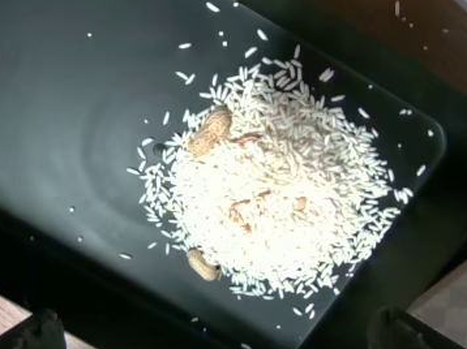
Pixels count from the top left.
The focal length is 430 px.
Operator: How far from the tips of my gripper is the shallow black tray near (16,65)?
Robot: 184 millimeters
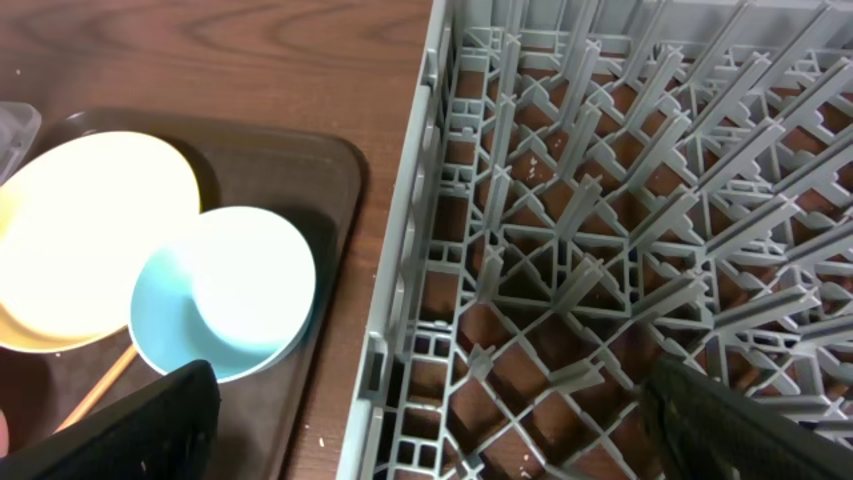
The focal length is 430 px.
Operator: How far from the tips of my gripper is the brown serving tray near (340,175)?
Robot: 292 millimeters
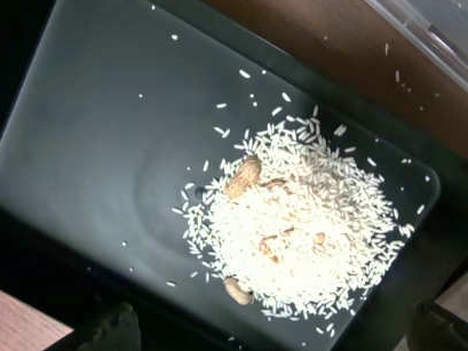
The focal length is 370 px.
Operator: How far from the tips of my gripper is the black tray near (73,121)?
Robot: 189 millimeters
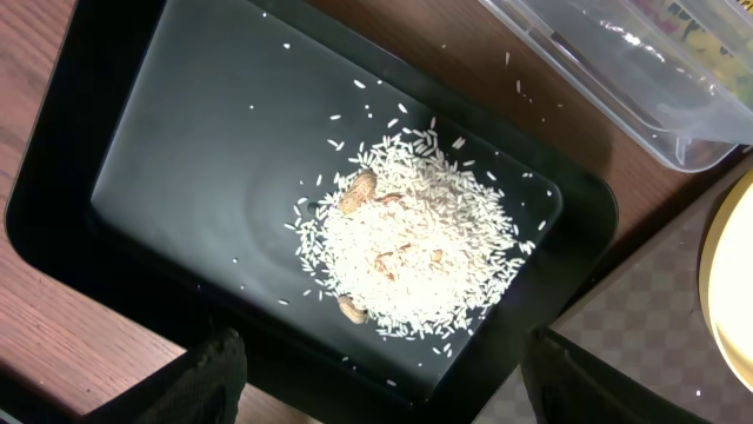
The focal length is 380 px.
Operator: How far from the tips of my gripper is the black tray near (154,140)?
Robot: 199 millimeters
